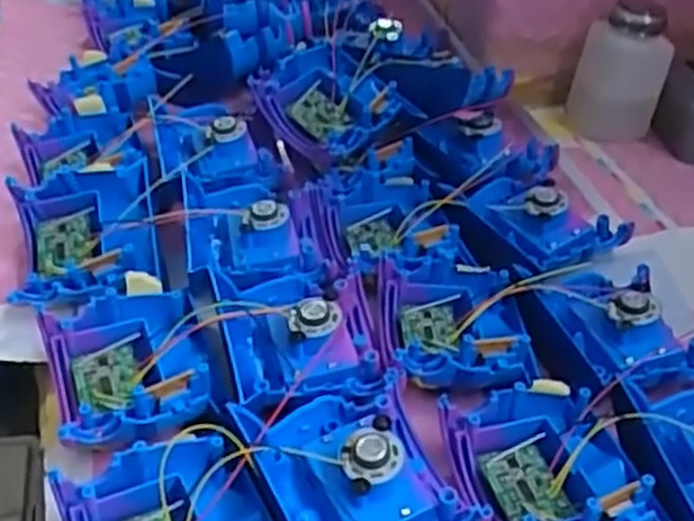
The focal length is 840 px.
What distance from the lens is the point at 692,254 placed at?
53.6cm

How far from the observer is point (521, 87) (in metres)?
0.678

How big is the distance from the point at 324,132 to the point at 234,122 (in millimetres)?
59

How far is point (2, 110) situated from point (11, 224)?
0.161 m

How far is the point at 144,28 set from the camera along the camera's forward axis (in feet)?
2.244

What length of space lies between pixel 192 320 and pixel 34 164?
20.2 cm

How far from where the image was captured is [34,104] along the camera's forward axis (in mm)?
615

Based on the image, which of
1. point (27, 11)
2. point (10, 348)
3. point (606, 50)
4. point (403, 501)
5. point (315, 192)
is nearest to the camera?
point (403, 501)

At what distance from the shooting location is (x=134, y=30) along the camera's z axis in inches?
26.80

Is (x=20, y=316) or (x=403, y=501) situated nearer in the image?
(x=403, y=501)

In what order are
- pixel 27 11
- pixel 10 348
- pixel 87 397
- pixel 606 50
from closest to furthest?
pixel 87 397 < pixel 10 348 < pixel 606 50 < pixel 27 11

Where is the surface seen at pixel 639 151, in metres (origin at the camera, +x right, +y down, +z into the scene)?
(0.226, -0.084, 0.653)

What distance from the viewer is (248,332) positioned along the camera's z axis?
1.440 ft

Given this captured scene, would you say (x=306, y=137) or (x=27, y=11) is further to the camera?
(x=27, y=11)

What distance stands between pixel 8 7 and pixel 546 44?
1.546 ft

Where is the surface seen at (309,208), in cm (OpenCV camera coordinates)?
(-2.3, -3.2, 51.9)

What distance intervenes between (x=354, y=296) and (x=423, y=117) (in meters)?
0.155

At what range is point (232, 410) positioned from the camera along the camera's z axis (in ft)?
1.195

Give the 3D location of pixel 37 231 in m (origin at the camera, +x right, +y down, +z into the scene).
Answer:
(-0.177, -0.017, 0.474)

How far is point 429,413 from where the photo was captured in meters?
0.428

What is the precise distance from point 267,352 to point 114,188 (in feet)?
0.440

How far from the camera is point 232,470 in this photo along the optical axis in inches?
13.69

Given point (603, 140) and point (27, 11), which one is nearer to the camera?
point (603, 140)
